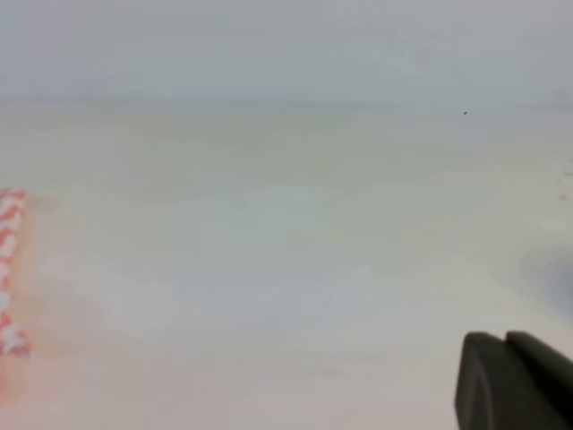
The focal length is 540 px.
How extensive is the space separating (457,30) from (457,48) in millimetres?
19

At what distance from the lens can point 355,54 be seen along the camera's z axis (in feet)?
1.88

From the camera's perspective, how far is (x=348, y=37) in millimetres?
557

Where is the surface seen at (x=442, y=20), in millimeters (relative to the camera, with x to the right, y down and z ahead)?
(167, -212, 554)

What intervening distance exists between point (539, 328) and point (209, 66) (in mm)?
404

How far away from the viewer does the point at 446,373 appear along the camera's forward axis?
33.4 cm

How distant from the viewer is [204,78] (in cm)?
58.7

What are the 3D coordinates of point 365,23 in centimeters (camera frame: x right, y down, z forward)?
(8.9, -20.7, 54.7)

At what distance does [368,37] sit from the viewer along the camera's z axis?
0.56 m

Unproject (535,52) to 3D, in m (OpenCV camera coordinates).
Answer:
(0.273, -0.188, 0.578)

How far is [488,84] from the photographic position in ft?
1.96

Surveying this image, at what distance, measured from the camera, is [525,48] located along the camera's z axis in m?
0.57

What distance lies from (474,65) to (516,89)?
0.06 metres

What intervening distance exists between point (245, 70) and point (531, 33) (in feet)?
0.98

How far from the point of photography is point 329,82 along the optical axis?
59.1 centimetres

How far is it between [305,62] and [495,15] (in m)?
0.20

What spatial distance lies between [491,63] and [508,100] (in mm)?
50

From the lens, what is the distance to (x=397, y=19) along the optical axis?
0.55 m
